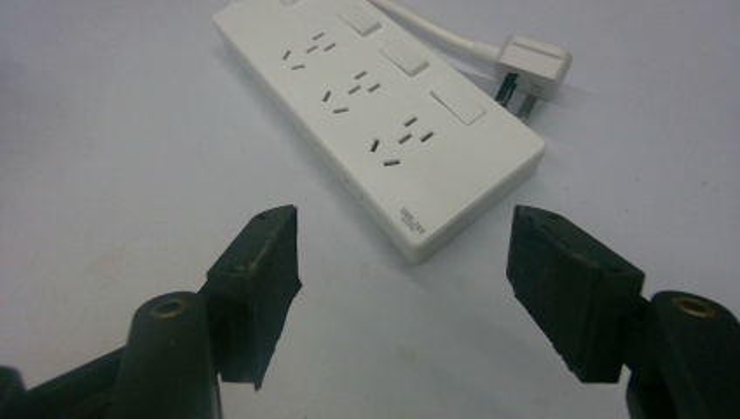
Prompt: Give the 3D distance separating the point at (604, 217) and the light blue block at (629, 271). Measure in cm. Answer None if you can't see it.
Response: None

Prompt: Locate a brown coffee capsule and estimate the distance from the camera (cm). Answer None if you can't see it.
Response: None

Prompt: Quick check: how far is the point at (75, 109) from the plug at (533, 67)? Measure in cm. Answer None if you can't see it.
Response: 29.8 centimetres

